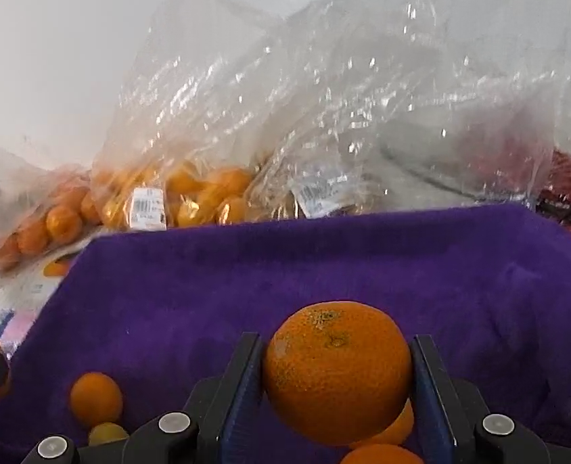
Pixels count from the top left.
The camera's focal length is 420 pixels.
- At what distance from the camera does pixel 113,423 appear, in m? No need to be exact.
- Approximately 0.20 m.
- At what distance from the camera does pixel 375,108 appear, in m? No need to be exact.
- Approximately 0.27 m.
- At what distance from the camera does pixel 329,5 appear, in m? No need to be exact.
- Approximately 0.33 m.
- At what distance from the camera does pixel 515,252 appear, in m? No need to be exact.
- Approximately 0.22 m.
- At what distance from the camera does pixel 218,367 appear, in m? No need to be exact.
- Approximately 0.23 m.
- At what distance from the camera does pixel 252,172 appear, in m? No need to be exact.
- Approximately 0.36 m.
